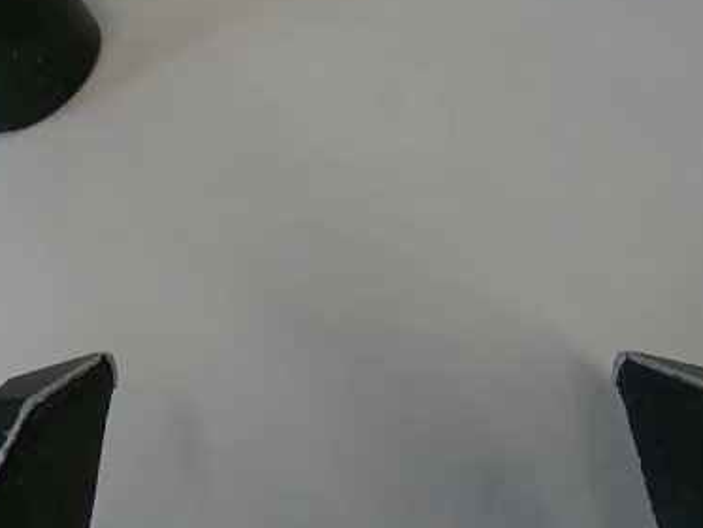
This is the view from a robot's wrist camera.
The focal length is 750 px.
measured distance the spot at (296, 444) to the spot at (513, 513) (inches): 1.4
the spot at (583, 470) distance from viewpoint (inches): 4.2
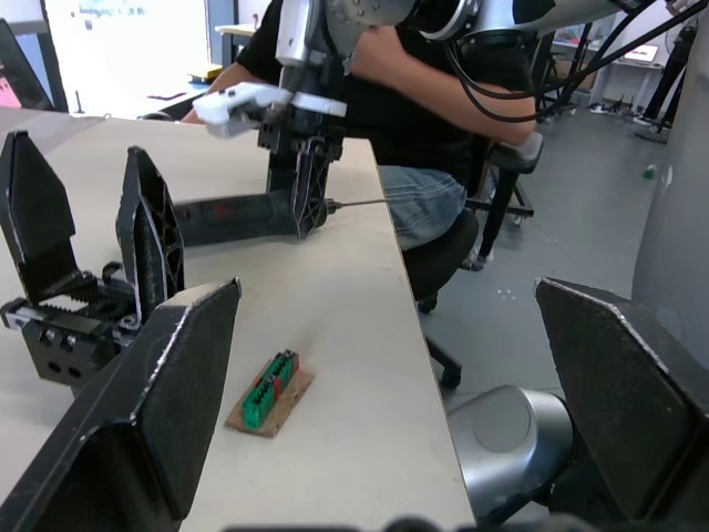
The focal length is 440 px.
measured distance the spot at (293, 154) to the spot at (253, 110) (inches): 2.1
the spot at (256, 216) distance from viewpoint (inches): 14.7
